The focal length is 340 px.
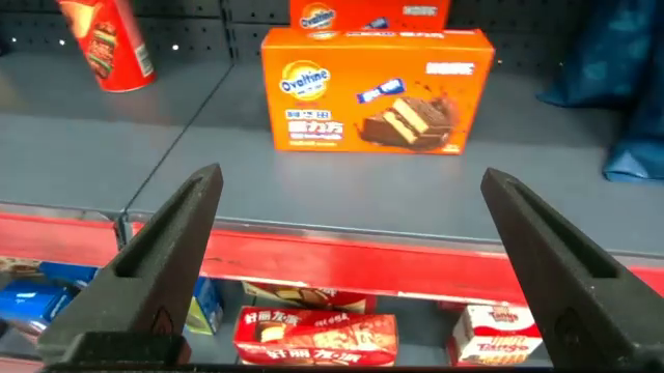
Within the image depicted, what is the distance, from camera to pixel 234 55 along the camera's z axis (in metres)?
0.479

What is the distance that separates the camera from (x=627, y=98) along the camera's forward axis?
362mm

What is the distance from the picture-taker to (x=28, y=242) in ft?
0.920

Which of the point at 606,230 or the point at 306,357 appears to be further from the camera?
the point at 306,357

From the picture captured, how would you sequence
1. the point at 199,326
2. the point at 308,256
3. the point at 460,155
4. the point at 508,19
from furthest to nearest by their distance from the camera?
the point at 199,326 > the point at 508,19 > the point at 460,155 > the point at 308,256

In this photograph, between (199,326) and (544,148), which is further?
(199,326)

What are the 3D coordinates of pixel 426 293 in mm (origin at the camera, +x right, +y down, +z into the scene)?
(77, 85, 262)

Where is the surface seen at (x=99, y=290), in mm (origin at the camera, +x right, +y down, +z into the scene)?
(-48, 22, 70)

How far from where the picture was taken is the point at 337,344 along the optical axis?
0.484 meters

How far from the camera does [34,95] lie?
399mm

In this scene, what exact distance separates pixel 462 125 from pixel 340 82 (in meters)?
0.122

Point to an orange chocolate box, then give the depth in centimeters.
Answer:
(376, 88), 29.4 centimeters

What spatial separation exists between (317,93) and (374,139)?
0.072 meters

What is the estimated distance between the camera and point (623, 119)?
380 millimetres

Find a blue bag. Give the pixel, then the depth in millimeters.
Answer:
[623, 84], 352 millimeters

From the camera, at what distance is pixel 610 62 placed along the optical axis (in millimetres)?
351

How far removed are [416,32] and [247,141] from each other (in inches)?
7.44

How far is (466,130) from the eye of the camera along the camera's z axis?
1.044 ft

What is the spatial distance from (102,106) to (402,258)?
0.376 meters
